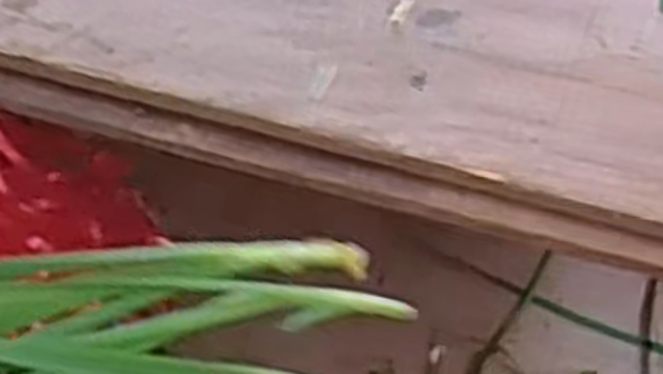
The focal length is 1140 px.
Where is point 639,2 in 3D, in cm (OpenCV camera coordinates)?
(12.9, -7.7, 47.3)

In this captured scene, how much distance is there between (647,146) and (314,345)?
0.457 meters

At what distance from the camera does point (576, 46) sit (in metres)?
0.466

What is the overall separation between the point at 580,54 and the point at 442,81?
5.8 centimetres

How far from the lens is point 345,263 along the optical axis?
36.3 centimetres

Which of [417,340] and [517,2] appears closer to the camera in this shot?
[517,2]

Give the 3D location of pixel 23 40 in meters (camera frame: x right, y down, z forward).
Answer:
(-0.130, -0.062, 0.501)

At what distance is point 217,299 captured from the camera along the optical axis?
32.8cm

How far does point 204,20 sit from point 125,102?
0.049 meters

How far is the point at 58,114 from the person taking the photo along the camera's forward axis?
20.22 inches

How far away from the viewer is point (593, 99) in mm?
450

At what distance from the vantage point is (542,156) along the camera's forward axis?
0.438 meters

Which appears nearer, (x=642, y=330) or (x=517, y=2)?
(x=517, y=2)

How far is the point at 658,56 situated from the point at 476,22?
7.6 cm

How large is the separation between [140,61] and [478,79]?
0.465 feet

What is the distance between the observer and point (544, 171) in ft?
1.426

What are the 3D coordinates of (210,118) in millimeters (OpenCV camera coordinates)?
(-49, -28, 478)

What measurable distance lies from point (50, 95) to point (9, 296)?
9.87 inches

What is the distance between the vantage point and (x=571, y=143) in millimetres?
440

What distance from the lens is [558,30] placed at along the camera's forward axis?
0.471 m
